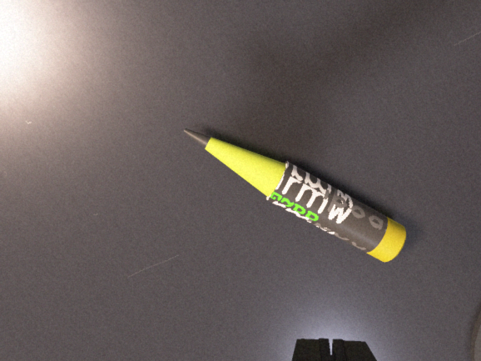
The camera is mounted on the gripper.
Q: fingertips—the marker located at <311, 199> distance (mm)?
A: Measured at the fingertips, my distance to the marker located at <311, 199> is 84 millimeters.
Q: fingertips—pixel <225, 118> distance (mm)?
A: Measured at the fingertips, my distance to pixel <225, 118> is 111 millimeters.
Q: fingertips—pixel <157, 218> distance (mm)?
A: Measured at the fingertips, my distance to pixel <157, 218> is 119 millimeters.
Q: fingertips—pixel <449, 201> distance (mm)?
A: Measured at the fingertips, my distance to pixel <449, 201> is 122 millimeters.
